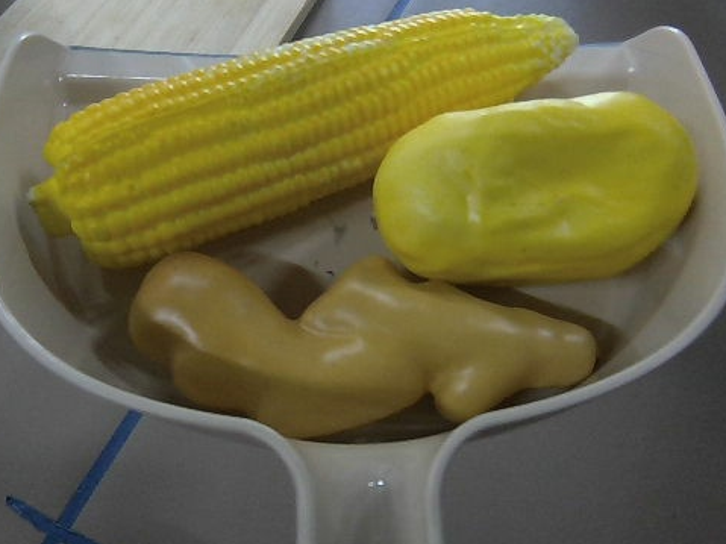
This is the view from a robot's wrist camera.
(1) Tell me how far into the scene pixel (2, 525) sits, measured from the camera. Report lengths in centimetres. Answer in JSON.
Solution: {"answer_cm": 40.6}
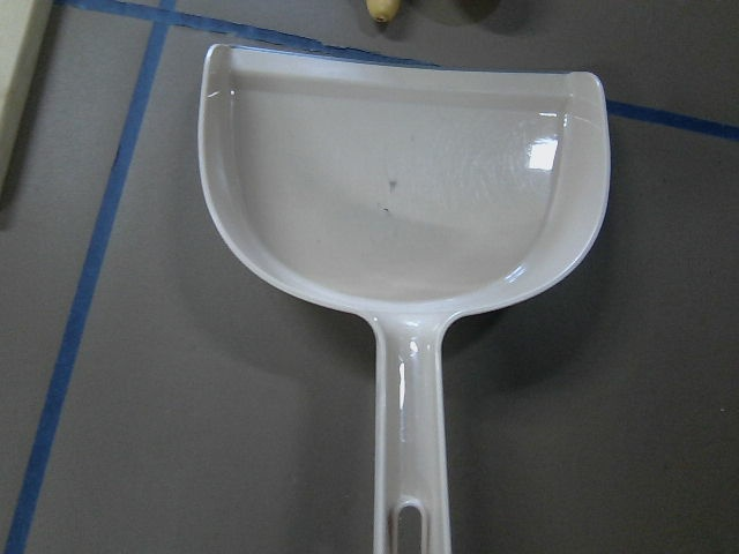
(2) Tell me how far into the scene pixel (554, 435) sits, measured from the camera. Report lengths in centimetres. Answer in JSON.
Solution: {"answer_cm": 26.7}
